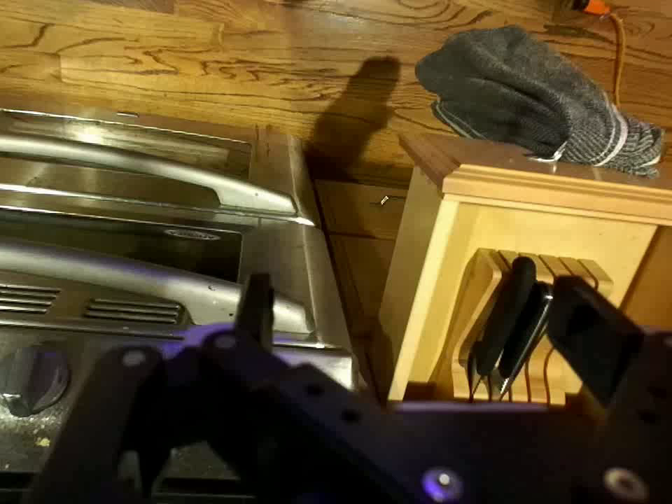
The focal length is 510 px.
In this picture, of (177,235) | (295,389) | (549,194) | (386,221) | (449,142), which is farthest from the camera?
(386,221)

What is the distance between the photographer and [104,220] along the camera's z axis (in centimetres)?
61.1

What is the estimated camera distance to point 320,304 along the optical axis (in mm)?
515

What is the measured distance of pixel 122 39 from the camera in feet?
3.677

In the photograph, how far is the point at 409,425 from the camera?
8.0 cm

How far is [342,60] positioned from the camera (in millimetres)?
1197

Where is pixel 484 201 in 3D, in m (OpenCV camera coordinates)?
(0.119, -0.041, 0.420)

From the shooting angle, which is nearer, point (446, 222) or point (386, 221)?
point (446, 222)

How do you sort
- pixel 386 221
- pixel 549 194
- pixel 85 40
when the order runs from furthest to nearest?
pixel 85 40, pixel 386 221, pixel 549 194

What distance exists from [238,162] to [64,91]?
1.721ft

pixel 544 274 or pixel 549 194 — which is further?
pixel 544 274

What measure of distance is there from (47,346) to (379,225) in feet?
2.176

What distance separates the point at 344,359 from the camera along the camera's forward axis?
444 millimetres

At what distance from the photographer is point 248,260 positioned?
57.8 cm

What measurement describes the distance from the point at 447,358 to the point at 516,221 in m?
0.173

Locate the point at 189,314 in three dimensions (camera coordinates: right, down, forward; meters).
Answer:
(-0.128, 0.055, 0.445)

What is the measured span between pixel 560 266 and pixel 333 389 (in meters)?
0.509

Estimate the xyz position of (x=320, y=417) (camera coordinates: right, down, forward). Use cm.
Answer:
(-0.3, 2.7, 8.4)

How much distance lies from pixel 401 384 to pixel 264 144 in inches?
27.38

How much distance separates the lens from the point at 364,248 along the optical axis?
866 millimetres

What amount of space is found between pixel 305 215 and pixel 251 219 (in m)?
0.080

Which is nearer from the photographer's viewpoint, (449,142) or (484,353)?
(449,142)

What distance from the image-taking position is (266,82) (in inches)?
46.99
